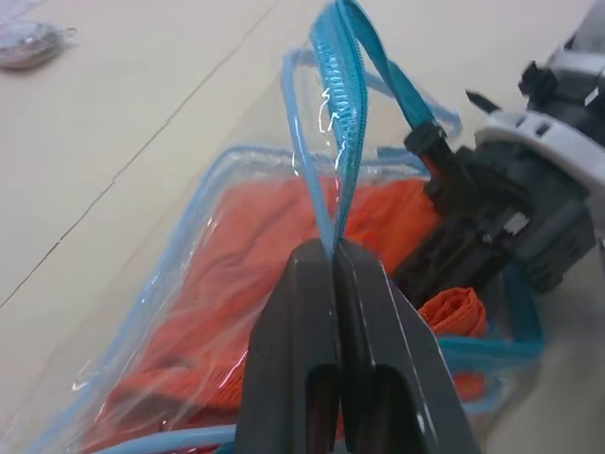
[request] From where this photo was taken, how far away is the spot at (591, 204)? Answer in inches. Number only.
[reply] 5.6
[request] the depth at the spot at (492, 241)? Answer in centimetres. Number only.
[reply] 15.1
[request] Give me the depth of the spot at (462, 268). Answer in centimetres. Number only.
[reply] 15.3
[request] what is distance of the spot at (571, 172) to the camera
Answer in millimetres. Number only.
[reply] 141
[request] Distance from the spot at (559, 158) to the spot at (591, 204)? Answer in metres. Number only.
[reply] 0.022
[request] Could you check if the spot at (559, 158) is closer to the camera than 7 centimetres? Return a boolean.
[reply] False
